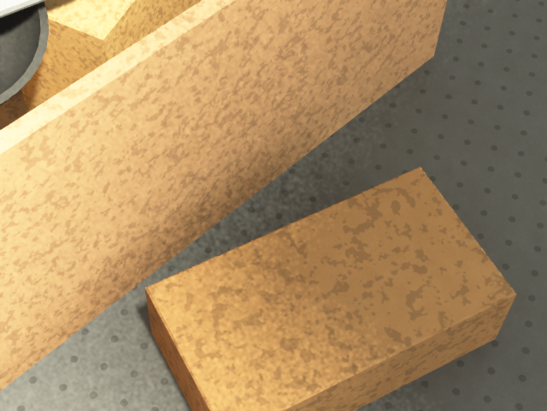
is the box at <332, 306> more distant from the lens than pixel <262, 190>
No
From the camera's point of view, which is nearer: pixel <62, 132> or pixel <434, 44>?
Pixel <62, 132>
Am I right that pixel <216, 146> is closer to the camera than pixel <21, 180>, or not?
No
Work out how far pixel <143, 202> is from the camera's viewpoint. (in centimetres) Round it.
36 cm
From the camera, how far is pixel <176, 366>? (in centimetres) Round it.
36 cm
need distance the box at <332, 306> to pixel <176, 366>
(in centimetres) Round it.
6 cm
